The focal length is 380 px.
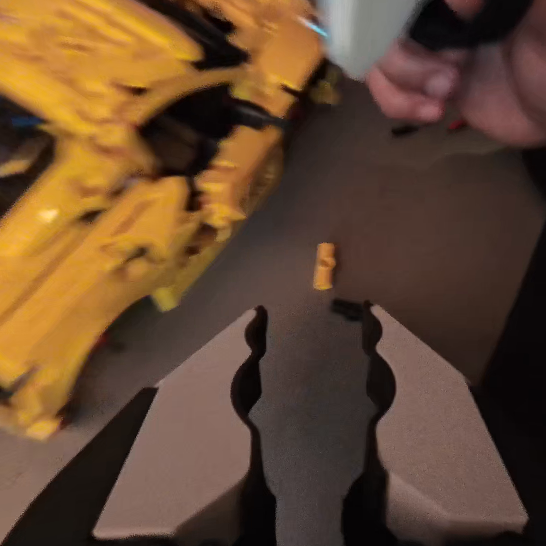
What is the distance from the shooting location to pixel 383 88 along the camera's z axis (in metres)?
0.187

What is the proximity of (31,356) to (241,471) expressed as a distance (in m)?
0.095

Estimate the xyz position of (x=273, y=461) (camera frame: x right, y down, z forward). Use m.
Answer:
(0.000, 0.085, 0.159)

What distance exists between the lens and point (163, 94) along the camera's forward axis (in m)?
0.157

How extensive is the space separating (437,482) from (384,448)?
1.2cm

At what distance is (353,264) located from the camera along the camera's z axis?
0.209 meters

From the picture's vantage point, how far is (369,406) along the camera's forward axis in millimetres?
172

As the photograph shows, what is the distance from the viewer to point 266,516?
14.7 centimetres

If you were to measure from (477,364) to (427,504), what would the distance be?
5.99 inches

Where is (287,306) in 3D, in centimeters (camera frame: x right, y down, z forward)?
(0.8, 1.9, 19.5)

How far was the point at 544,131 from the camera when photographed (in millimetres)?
190

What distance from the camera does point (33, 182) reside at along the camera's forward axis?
14.6 centimetres

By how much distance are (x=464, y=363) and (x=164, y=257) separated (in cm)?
15.4

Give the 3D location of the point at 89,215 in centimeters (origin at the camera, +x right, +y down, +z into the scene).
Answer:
(-6.6, -1.8, 15.6)

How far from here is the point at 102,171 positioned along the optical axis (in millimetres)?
151

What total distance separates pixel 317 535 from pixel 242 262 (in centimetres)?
13.5

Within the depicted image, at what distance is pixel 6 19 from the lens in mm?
166
